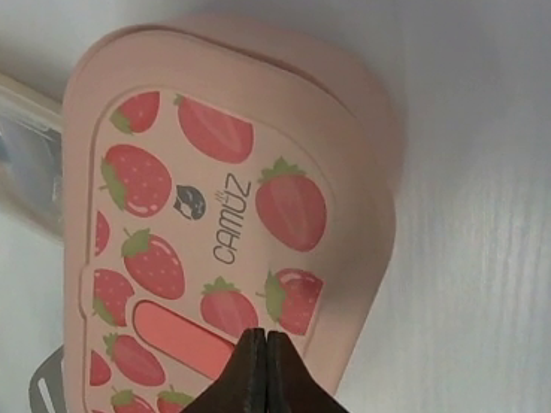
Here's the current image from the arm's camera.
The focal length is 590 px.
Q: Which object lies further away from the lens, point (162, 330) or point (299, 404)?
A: point (162, 330)
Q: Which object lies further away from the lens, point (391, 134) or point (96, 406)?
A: point (96, 406)
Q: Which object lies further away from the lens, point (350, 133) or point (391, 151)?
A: point (391, 151)
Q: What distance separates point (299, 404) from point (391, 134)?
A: 0.111 metres
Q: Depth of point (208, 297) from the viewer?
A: 0.175 metres
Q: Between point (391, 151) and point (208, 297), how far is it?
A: 0.073 metres
